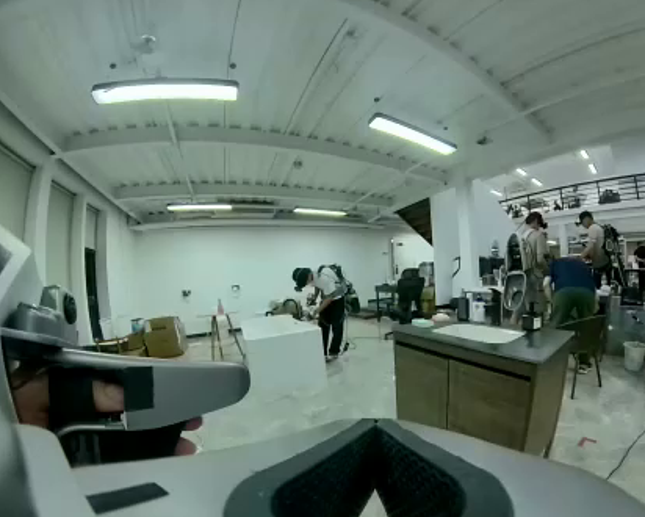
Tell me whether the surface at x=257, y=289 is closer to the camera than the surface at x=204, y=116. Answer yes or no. No
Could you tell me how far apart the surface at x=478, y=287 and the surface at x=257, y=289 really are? The surface at x=257, y=289 lies at a distance from the surface at x=478, y=287 of about 4.79 meters.
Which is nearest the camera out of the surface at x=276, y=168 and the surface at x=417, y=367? Between the surface at x=276, y=168 and the surface at x=417, y=367, the lens is nearest to the surface at x=417, y=367.
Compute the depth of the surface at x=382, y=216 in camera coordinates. The camera is separated from the surface at x=382, y=216 by 5.66 meters.
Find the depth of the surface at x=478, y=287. The estimated depth of the surface at x=478, y=287 from the camera is 3.27 meters.
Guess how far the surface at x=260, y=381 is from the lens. Along the camera's viewing axis, the surface at x=260, y=381 is 2.09 meters out.
